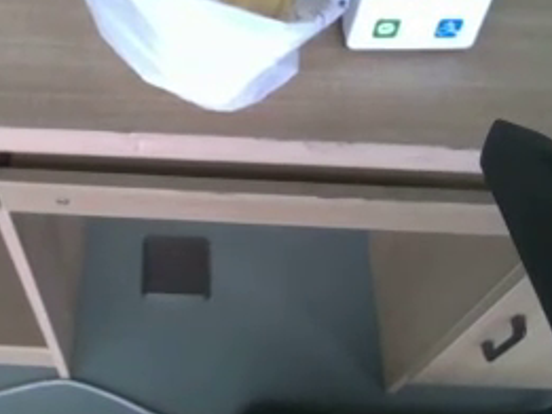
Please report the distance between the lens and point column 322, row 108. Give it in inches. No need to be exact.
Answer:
About 20 in
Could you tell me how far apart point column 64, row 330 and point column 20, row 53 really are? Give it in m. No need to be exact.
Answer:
About 0.61 m
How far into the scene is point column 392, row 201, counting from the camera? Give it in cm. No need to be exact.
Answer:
About 58 cm
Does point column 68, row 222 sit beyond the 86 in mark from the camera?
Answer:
Nope
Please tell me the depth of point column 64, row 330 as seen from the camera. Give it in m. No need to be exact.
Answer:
About 1.00 m
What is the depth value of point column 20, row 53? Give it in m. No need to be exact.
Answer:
About 0.48 m
